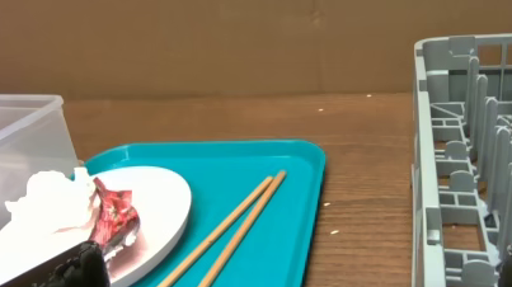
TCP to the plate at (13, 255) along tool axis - 21.2 centimetres
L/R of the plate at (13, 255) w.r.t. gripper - left
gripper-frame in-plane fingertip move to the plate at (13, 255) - left 26.5 centimetres; down 20.2 centimetres
